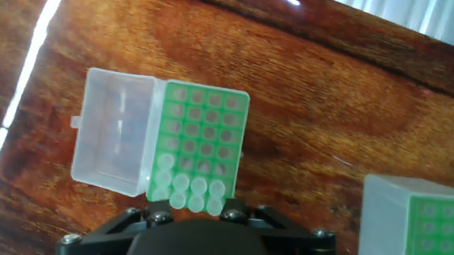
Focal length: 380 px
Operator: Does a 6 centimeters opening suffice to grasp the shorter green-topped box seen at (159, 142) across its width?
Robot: No.
